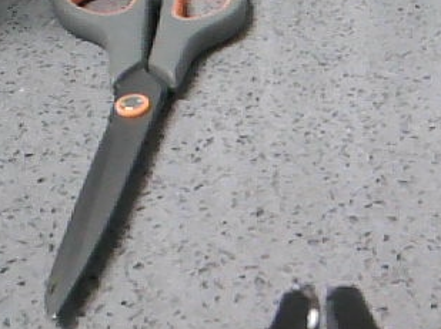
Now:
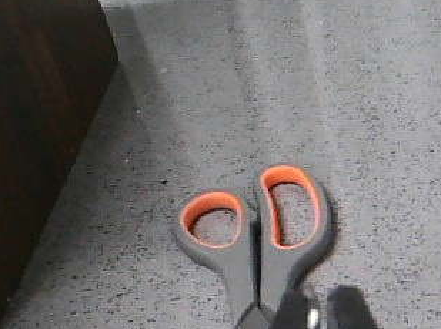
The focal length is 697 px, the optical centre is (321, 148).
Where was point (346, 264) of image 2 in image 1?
[258, 47]
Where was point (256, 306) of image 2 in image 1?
[142, 68]
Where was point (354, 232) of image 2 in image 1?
[273, 22]
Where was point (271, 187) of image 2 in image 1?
out of view
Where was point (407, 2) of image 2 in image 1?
out of view
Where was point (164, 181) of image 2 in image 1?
out of view
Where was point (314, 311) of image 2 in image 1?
on the gripper
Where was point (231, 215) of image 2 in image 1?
[129, 1]
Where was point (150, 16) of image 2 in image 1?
out of view
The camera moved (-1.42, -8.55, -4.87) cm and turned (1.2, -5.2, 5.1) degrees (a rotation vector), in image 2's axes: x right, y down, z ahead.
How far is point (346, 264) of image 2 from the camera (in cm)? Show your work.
In image 1: (258, 47)
Lens distortion: small
Corrected for the turn = (258, 47) rotated by (-1.2, 5.2, -5.1) degrees = (313, 65)
Shift in y = 65 - 264 = -199 px
Pixels from centre = 65 - 148 = -83 px
Depth = (focal length · move down - pixels from centre · move ahead) / shift = (697 · (-8.55) - (-83) · (-4.87)) / (-199) = (-5959.35 - 404.21) / (-199) = -6363.56 / (-199) = 32.0 cm
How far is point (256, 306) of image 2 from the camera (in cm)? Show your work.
In image 1: (142, 68)
Lens distortion: small
Corrected for the turn = (142, 68) rotated by (-1.2, 5.2, -5.1) degrees = (203, 97)
Shift in y = 97 - 306 = -209 px
Pixels from centre = 97 - 148 = -51 px
Depth = (focal length · move down - pixels from centre · move ahead) / shift = (697 · (-8.55) - (-51) · (-4.87)) / (-209) = (-5959.35 - 248.37) / (-209) = -6207.72 / (-209) = 29.7 cm
